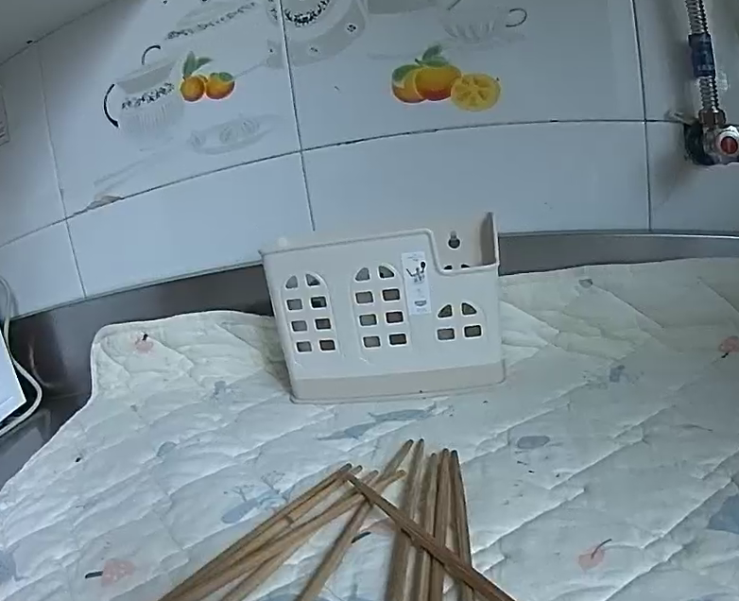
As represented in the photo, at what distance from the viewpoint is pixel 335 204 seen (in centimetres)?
58.8

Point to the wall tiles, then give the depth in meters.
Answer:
(438, 87), 0.530 meters

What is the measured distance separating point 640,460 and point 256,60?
51.2cm

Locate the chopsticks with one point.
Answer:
(419, 597)

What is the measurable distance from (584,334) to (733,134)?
0.769 feet

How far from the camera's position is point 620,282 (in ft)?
1.633

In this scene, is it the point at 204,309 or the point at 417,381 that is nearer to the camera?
the point at 417,381

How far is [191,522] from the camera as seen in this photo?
1.181 ft

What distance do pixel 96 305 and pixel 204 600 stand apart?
1.641 feet

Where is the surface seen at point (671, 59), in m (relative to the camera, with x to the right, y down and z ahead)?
(0.264, -0.245, 0.462)

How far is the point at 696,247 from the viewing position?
0.481m

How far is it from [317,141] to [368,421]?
28.9 centimetres

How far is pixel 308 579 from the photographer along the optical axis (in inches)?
11.31

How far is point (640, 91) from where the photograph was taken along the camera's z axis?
0.480 metres

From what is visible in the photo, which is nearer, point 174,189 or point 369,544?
point 369,544

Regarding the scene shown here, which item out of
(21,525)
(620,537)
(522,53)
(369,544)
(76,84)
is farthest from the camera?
(76,84)

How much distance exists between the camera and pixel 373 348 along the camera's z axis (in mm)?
486

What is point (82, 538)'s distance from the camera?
36.2cm

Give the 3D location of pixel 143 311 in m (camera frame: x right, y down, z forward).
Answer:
(-0.269, 0.001, 0.661)
